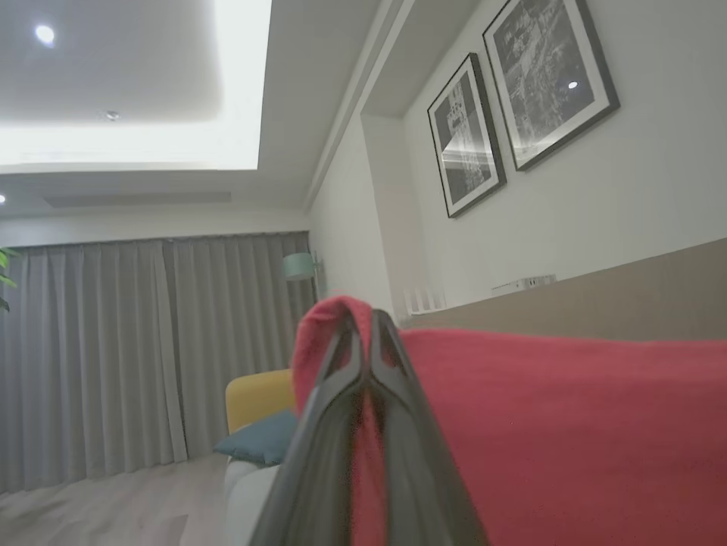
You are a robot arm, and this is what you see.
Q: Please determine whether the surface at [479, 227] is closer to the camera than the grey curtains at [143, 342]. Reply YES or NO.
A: YES
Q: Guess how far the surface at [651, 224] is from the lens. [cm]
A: 103.0 cm
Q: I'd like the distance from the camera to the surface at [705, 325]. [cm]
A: 68.3 cm
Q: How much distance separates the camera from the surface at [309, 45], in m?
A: 2.041 m
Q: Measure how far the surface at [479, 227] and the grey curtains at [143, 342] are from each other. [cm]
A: 317.5 cm
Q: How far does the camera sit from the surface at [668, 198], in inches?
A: 38.8 in
